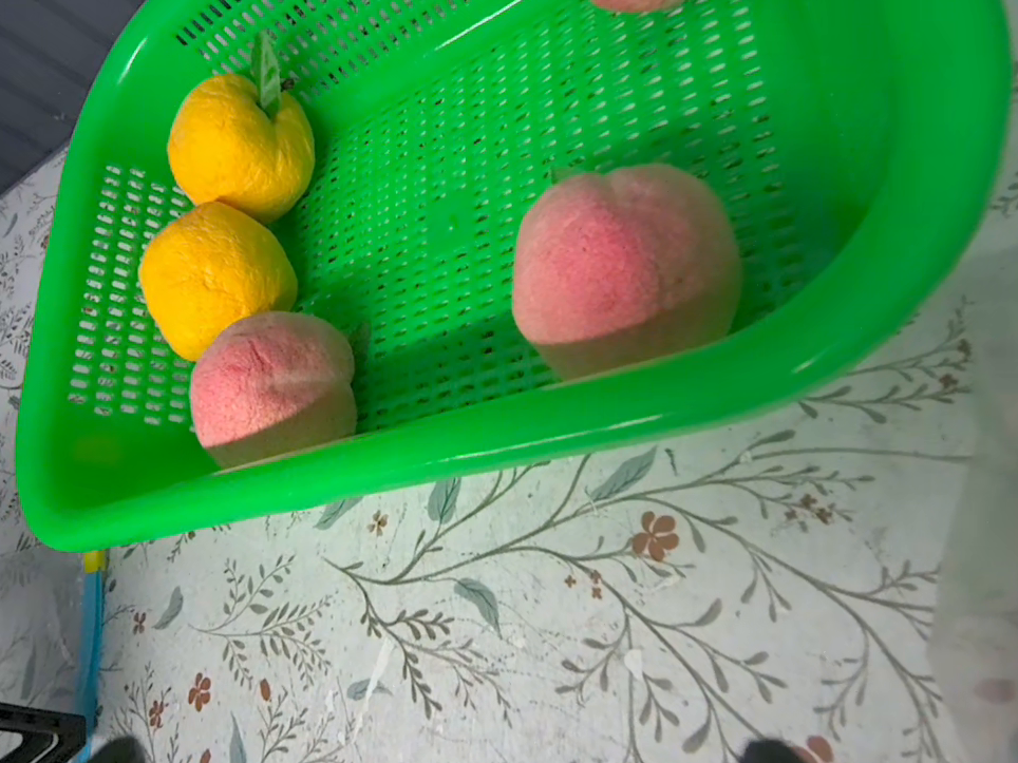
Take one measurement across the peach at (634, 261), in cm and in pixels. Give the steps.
Physical span ≈ 6.5 cm
Opposite edges: (513, 292), (734, 237)
Span in the image = √((734 − 513)² + (292 − 237)²) = 228 px
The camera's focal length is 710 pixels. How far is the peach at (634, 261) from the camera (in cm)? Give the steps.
Distance from the camera = focal length × physical span / span in the image = 710 × 6.5 / 228 = 20.2 cm
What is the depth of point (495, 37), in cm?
34.6
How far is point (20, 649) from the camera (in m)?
0.47
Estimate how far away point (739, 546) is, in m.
0.23
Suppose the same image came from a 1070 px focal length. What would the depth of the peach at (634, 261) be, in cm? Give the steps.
Distance from the camera = focal length × physical span / span in the image = 1070 × 6.5 / 228 = 30.5 cm
